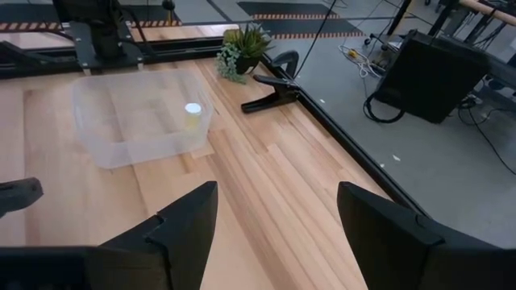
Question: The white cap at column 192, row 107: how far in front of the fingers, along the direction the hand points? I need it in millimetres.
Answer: 342 mm

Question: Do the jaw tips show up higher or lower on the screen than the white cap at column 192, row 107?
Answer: lower

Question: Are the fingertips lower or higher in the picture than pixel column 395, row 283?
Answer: higher

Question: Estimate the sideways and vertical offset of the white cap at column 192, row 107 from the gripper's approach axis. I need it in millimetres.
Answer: 120 mm to the left, then 37 mm down

